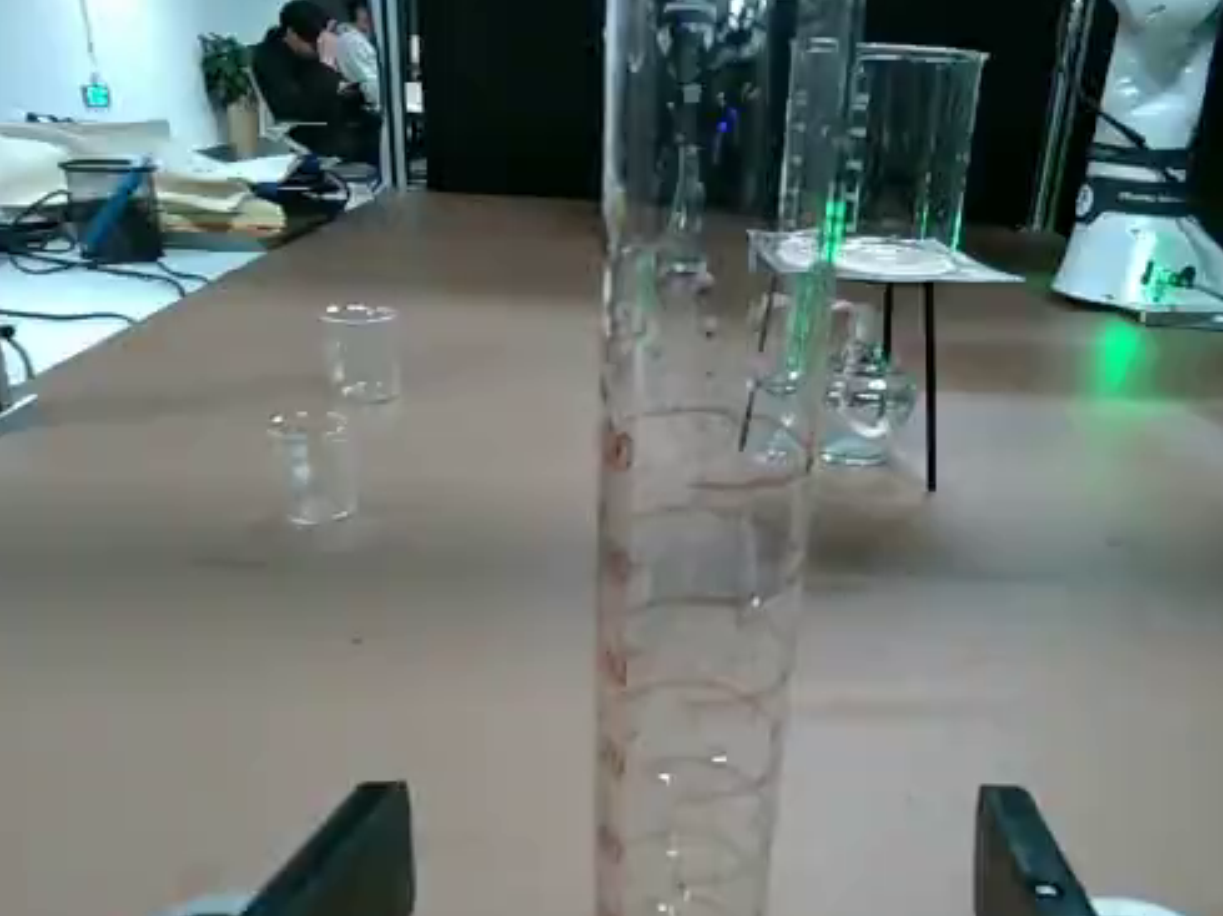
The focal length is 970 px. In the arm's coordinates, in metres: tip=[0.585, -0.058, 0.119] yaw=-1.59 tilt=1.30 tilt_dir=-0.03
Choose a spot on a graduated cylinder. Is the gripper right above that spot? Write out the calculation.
Graduated cylinder: pixel (705, 497)
Spot straight below the gripper: (699, 799)
Gap right in the image ≈ -0.001 m
Gap up in the image ≈ 0.005 m
Image right, in the arm's axes = (cos(yaw), sin(yaw)) = (cos(-1.59), sin(-1.59)) = (-0.019, -1.000)
Image up, in the arm's axes = (-sin(yaw), cos(yaw)) = (1.000, -0.019)
Move = gap right · image right + gap up · image up = -0.001 · (-0.019, -1.000) + 0.005 · (1.000, -0.019) = (0.005, 0.001) m
Target = tip + move = (0.585, -0.058) + (0.005, 0.001) = (0.590, -0.057) m
Distance to move = √(0.005² + 0.001²) = 0.005 m
Lined up (within 0.02 m)? 0.005 < 0.02, so yes
